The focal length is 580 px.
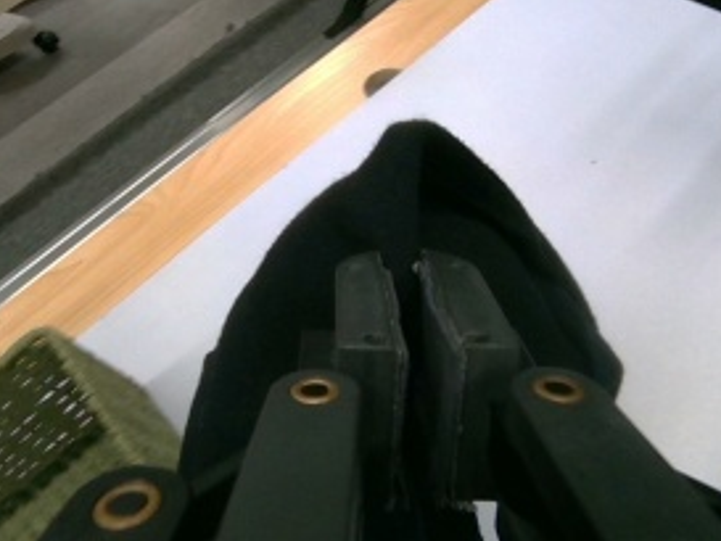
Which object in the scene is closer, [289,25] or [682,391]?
[682,391]

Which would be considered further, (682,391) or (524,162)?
(524,162)

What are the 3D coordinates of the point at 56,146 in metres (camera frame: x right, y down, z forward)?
(-0.770, -0.315, 1.420)

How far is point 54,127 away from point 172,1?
536 millimetres

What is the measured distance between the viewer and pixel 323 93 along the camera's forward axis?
581 millimetres

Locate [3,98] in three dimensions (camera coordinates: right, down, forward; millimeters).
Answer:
(-984, -474, 1535)

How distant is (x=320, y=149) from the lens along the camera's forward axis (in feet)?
1.707

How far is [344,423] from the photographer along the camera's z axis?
67 mm

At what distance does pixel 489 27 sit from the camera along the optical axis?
57.5 centimetres

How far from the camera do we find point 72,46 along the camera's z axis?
1.614 meters

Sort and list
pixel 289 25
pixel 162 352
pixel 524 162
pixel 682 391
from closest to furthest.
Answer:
1. pixel 682 391
2. pixel 162 352
3. pixel 524 162
4. pixel 289 25

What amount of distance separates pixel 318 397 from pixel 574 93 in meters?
0.519

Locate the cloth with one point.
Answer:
(495,238)

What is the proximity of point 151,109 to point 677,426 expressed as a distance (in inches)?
55.24

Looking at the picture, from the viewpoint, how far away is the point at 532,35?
1.844 feet

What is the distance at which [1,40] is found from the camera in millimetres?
1498

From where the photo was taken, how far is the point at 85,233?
1269 millimetres

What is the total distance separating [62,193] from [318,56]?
71.8 centimetres
